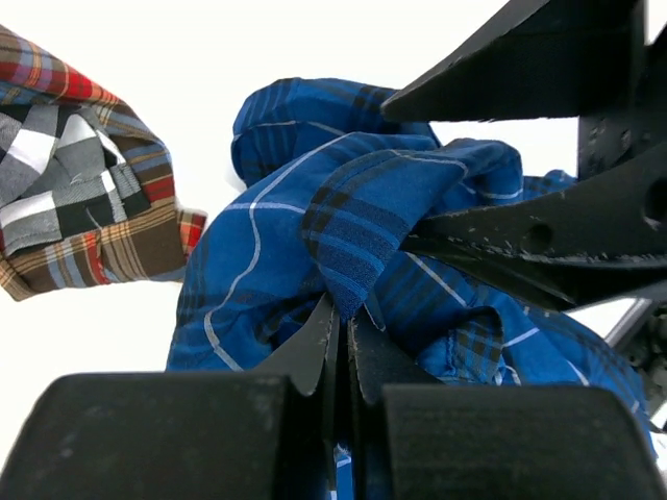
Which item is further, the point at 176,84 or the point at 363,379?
the point at 176,84

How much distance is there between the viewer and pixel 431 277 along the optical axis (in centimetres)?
24.2

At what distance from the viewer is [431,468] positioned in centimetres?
3.0

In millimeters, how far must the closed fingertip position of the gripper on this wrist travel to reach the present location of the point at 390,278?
98

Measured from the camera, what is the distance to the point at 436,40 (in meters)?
0.390

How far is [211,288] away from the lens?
0.186 m

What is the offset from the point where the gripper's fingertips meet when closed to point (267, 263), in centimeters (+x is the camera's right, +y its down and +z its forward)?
(-3.1, -1.4, 2.1)

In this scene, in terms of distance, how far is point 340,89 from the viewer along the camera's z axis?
26.2 centimetres

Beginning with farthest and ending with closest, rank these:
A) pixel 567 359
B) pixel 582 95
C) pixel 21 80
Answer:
pixel 567 359
pixel 21 80
pixel 582 95

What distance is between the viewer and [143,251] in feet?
1.058

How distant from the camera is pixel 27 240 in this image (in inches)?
11.81

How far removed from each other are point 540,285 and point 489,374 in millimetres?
99

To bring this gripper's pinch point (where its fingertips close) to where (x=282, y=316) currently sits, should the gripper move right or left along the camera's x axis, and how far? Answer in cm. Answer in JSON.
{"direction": "left", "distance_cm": 2.4}

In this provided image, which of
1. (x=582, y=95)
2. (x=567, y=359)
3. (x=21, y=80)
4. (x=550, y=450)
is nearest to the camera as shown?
(x=550, y=450)

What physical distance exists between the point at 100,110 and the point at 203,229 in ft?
0.409

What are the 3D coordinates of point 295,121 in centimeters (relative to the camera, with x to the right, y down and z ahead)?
(-3.0, -8.9, 27.9)

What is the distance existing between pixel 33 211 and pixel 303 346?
316 mm

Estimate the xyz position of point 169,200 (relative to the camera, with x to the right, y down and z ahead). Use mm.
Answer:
(-142, -42, 339)

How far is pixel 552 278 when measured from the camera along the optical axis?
0.133 m

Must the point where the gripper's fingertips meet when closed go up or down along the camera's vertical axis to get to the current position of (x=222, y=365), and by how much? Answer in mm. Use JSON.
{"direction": "down", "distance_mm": 28}

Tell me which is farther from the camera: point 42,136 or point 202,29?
point 202,29

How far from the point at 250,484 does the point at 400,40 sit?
1.379 ft

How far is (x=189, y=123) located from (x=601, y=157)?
0.315 m

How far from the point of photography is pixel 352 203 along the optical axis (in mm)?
137

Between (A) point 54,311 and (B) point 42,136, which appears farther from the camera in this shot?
(A) point 54,311

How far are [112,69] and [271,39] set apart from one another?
0.139 m

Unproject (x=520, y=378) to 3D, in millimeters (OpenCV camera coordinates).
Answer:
(135, 95, 300)
